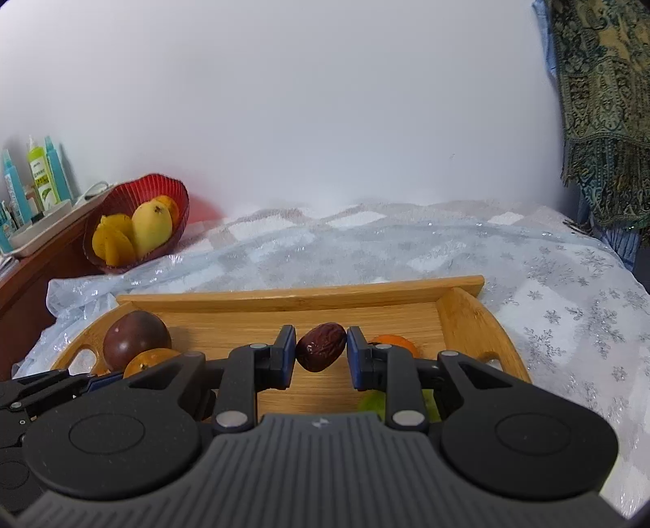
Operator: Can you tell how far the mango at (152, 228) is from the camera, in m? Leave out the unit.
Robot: 0.412
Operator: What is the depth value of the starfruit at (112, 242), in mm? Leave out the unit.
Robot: 382
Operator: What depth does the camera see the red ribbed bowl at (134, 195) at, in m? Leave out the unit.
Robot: 0.525
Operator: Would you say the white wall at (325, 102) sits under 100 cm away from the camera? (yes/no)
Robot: yes
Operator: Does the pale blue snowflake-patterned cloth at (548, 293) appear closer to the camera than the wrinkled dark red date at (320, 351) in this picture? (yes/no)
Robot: no
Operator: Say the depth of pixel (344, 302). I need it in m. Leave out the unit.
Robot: 0.254
